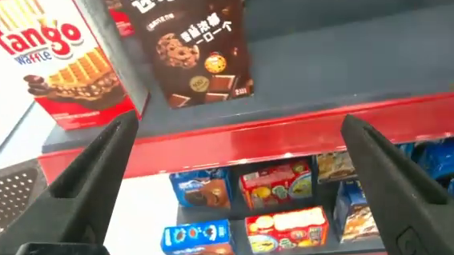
<question>Swinging the camera to the left, is the red box located at x=29, y=21 lost from view earlier or later than the middle of the current shot?</question>
<answer>later</answer>
<question>Stitching this image onto the right end of a panorama, would the red box located at x=29, y=21 sit nearer the stitch line than the far edge?</question>
<answer>yes</answer>
